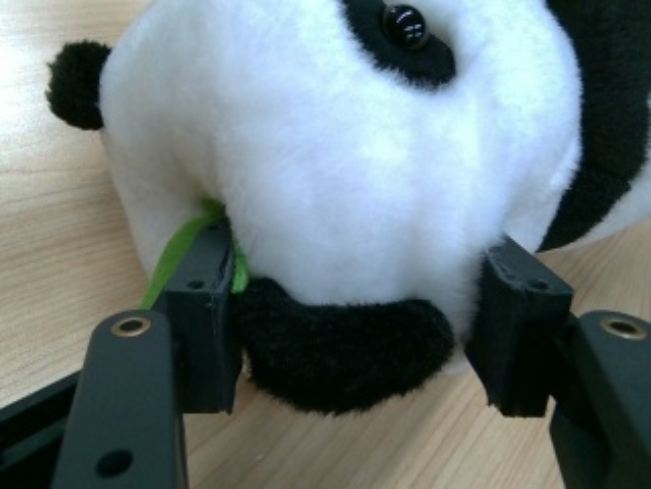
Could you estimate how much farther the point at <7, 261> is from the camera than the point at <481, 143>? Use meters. The point at <7, 261> is 0.041 m farther back.
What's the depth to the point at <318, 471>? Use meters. Maybe 0.127 m.
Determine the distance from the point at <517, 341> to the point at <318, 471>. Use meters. roughly 0.080 m
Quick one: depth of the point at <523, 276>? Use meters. Looks like 0.075 m.
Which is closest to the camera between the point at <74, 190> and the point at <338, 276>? The point at <338, 276> sits closer.
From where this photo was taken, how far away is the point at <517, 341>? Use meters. About 0.074 m.
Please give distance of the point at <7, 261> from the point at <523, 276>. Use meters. Just about 0.140 m.
